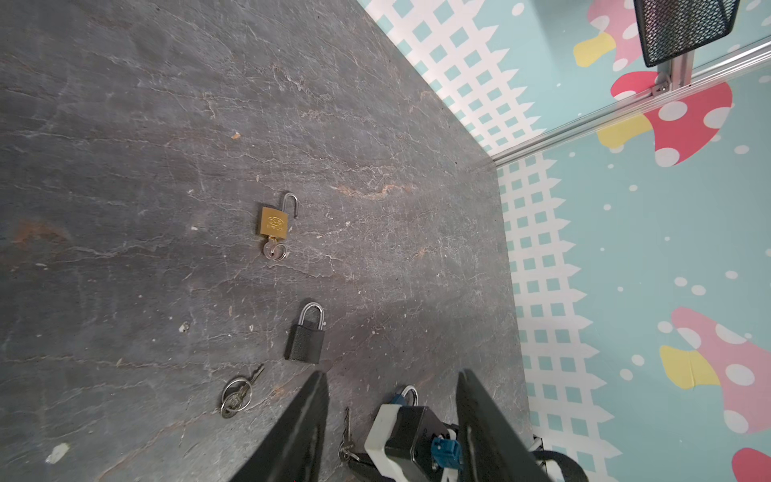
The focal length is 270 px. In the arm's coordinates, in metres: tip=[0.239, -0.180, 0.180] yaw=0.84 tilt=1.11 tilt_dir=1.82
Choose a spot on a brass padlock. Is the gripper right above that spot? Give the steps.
Brass padlock: pixel (274, 223)
Going straight down, the gripper lands at: (213, 366)
Error right in the image ≈ 0.022 m
Error up in the image ≈ 0.111 m
Image right, in the arm's axes = (cos(yaw), sin(yaw)) = (cos(0.84), sin(0.84)) = (0.667, 0.745)
Image up, in the arm's axes = (-sin(yaw), cos(yaw)) = (-0.745, 0.667)
Move = error right * image right + error up * image up = 0.022 * (0.667, 0.745) + 0.111 * (-0.745, 0.667) = (-0.068, 0.090) m
Goal = tip + move = (0.239, -0.180) + (-0.068, 0.090) = (0.171, -0.090) m
Distance to move = sqrt((-0.068)^2 + 0.090^2) = 0.113 m
Lined up (within 0.02 m)? 0.113 >= 0.02, so no
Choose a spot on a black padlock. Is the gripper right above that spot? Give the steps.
Black padlock: pixel (306, 338)
Going straight down, the gripper lands at: (213, 366)
Error right in the image ≈ 0.068 m
Error up in the image ≈ 0.019 m
Image right, in the arm's axes = (cos(yaw), sin(yaw)) = (cos(0.84), sin(0.84)) = (0.667, 0.745)
Image up, in the arm's axes = (-sin(yaw), cos(yaw)) = (-0.745, 0.667)
Move = error right * image right + error up * image up = 0.068 * (0.667, 0.745) + 0.019 * (-0.745, 0.667) = (0.031, 0.063) m
Goal = tip + move = (0.239, -0.180) + (0.031, 0.063) = (0.270, -0.117) m
Distance to move = sqrt(0.031^2 + 0.063^2) = 0.070 m
Lined up (within 0.02 m)? 0.070 >= 0.02, so no
